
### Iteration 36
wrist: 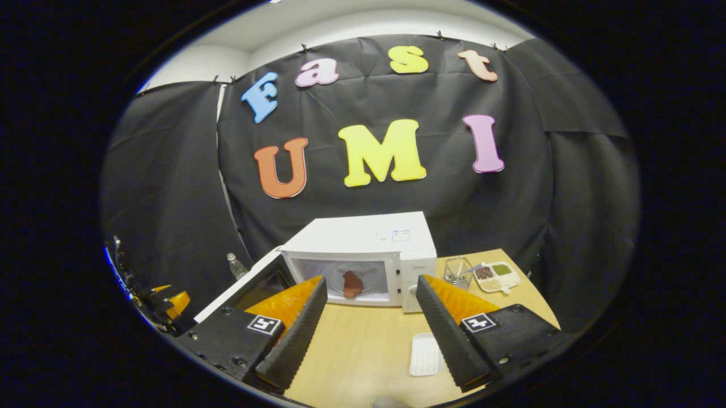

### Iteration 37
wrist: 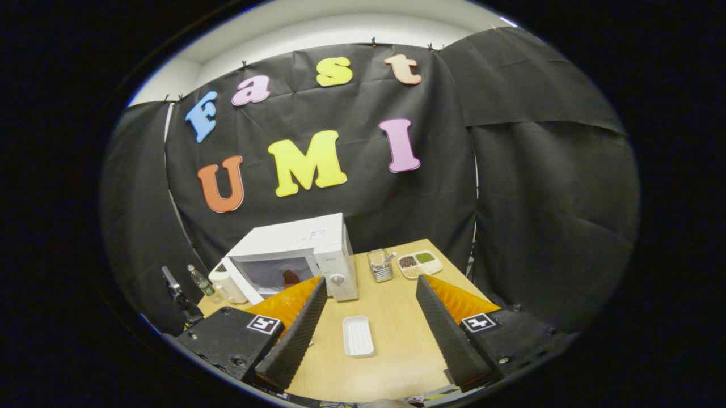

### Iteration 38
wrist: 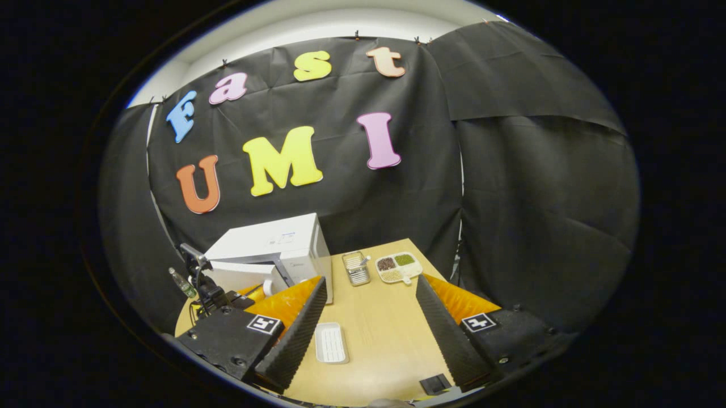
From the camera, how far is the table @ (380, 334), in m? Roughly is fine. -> about 0.37 metres
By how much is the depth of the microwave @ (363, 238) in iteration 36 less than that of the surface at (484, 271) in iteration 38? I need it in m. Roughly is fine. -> 0.33 metres
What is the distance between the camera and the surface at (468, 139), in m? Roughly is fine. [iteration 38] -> about 0.75 metres
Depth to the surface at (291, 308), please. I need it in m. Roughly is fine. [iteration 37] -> about 0.09 metres
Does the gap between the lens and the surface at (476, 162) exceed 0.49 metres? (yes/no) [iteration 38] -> yes
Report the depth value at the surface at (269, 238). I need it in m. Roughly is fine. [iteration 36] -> about 0.94 metres
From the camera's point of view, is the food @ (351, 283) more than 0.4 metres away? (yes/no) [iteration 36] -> yes
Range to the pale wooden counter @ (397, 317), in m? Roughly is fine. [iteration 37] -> about 0.44 metres
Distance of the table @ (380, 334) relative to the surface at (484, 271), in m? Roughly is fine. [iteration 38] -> about 0.79 metres
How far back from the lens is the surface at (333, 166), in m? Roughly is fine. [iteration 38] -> about 0.81 metres
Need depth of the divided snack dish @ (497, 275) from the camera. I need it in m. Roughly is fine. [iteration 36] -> about 0.47 metres
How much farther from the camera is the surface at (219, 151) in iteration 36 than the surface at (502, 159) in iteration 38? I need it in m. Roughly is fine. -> 0.24 metres
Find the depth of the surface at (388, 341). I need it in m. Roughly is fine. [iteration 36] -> about 0.34 metres
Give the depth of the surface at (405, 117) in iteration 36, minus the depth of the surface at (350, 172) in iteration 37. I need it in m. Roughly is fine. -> -0.16 metres
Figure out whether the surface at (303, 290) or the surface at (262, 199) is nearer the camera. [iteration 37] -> the surface at (303, 290)
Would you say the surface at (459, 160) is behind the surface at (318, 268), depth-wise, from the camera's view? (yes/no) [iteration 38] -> yes
